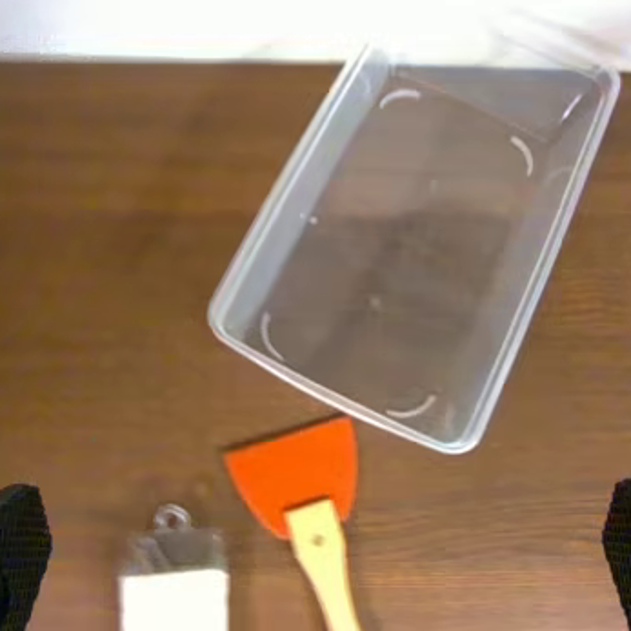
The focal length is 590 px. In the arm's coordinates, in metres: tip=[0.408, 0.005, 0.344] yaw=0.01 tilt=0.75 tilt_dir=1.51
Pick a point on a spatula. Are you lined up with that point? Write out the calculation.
Spatula: at (295, 470)
Spot straight below the gripper: (299, 490)
Gap right in the image: about -0.003 m
Gap up in the image: about 0.015 m
Image right, in the arm's axes = (cos(yaw), sin(yaw)) = (cos(0.01), sin(0.01)) = (1.000, 0.010)
Image up, in the arm's axes = (-sin(yaw), cos(yaw)) = (-0.010, 1.000)
Move = gap right * image right + gap up * image up = -0.003 * (1.000, 0.010) + 0.015 * (-0.010, 1.000) = (-0.003, 0.015) m
Target = tip + move = (0.408, 0.005) + (-0.003, 0.015) = (0.405, 0.020) m
Length of the move = sqrt((-0.003)^2 + 0.015^2) = 0.015 m
Lined up (within 0.02 m)? 0.015 < 0.02, so yes
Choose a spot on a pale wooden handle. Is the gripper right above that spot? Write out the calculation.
Pale wooden handle: at (315, 528)
Spot straight below the gripper: (299, 490)
Gap right in the image: about 0.012 m
Gap up in the image: about -0.025 m
Image right, in the arm's axes = (cos(yaw), sin(yaw)) = (cos(0.01), sin(0.01)) = (1.000, 0.010)
Image up, in the arm's axes = (-sin(yaw), cos(yaw)) = (-0.010, 1.000)
Move = gap right * image right + gap up * image up = 0.012 * (1.000, 0.010) + (-0.025) * (-0.010, 1.000) = (0.012, -0.025) m
Target = tip + move = (0.408, 0.005) + (0.012, -0.025) = (0.420, -0.020) m
Length of the move = sqrt(0.012^2 + (-0.025)^2) = 0.028 m
Lined up (within 0.02 m)? 0.028 >= 0.02, so no
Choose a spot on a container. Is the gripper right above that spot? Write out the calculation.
Container: at (375, 300)
Spot straight below the gripper: (299, 490)
Gap right in the image: about 0.058 m
Gap up in the image: about 0.148 m
Image right, in the arm's axes = (cos(yaw), sin(yaw)) = (cos(0.01), sin(0.01)) = (1.000, 0.010)
Image up, in the arm's axes = (-sin(yaw), cos(yaw)) = (-0.010, 1.000)
Move = gap right * image right + gap up * image up = 0.058 * (1.000, 0.010) + 0.148 * (-0.010, 1.000) = (0.057, 0.149) m
Target = tip + move = (0.408, 0.005) + (0.057, 0.149) = (0.465, 0.154) m
Length of the move = sqrt(0.057^2 + 0.149^2) = 0.160 m
Lined up (within 0.02 m)? 0.160 >= 0.02, so no
